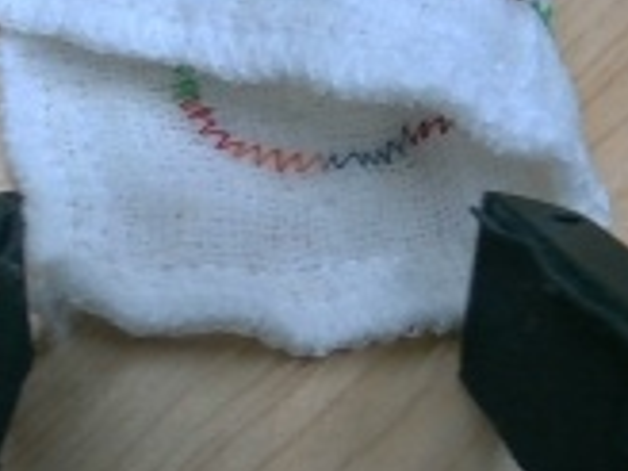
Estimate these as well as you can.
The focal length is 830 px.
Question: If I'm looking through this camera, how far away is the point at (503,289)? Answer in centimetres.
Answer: About 8.9cm

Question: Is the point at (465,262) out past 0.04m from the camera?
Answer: Yes

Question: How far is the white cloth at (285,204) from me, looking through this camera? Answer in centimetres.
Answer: About 10.9cm

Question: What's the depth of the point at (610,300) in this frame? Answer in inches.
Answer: About 3.0in

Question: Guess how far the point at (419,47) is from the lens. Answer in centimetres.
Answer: About 9.6cm

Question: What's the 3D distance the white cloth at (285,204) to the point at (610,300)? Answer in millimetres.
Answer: About 46mm

